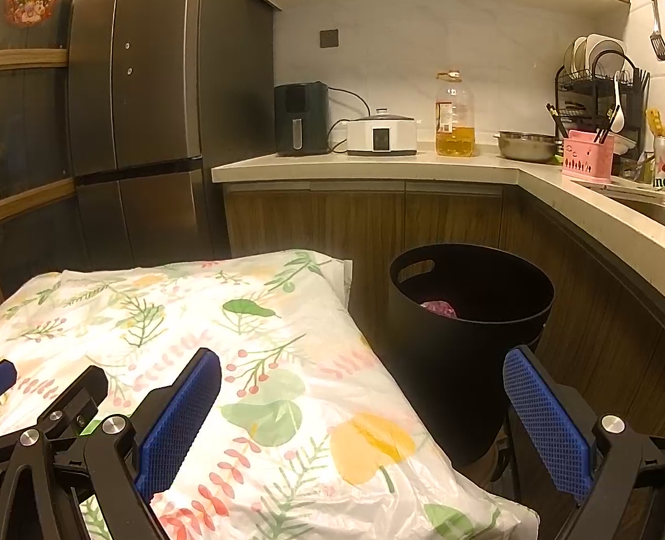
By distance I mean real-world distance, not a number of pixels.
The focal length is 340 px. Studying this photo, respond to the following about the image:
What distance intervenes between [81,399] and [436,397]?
38.1 cm

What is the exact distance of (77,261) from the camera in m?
1.286

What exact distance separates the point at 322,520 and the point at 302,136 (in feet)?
4.217

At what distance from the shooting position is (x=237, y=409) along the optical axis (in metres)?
0.329

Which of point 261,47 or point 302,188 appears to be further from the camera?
point 261,47

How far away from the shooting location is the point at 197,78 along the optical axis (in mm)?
935

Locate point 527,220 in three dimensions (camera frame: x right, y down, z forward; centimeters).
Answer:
(54.7, -13.9, 85.6)

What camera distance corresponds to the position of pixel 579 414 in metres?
0.069

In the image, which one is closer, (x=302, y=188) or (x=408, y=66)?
(x=302, y=188)

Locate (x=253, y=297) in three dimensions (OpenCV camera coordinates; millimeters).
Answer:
(-132, 46, 565)

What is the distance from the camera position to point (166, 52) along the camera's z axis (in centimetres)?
84.9

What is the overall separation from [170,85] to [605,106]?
167.6 centimetres

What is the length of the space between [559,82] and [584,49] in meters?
0.331

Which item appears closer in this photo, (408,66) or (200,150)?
(200,150)

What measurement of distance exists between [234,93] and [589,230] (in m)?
1.240

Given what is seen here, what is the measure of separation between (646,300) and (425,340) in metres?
0.299

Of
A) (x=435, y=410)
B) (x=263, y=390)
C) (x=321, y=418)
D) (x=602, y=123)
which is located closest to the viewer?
(x=321, y=418)

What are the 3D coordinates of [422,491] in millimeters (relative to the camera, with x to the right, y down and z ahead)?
(69, 184, 235)

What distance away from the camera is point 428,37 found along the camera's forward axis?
1.234 m

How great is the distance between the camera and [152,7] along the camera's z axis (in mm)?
788

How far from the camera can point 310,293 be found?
1.899 feet

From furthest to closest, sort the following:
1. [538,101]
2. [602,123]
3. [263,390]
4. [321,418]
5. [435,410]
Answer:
[538,101], [602,123], [435,410], [263,390], [321,418]

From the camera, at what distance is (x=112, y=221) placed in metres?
1.159
